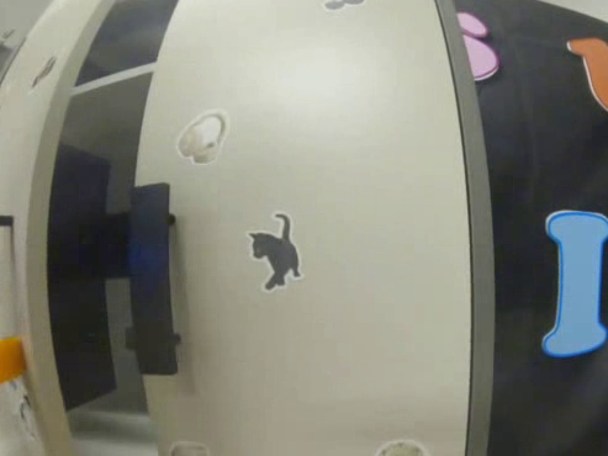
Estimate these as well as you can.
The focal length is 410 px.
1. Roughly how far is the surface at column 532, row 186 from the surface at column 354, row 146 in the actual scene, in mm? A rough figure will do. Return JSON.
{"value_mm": 489}
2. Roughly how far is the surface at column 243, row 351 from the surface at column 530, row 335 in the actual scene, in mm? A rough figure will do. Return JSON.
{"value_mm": 542}
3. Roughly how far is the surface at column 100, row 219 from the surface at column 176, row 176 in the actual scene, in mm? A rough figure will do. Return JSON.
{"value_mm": 391}
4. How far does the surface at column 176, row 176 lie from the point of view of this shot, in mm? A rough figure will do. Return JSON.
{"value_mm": 298}
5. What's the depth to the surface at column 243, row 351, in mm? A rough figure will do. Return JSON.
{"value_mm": 267}
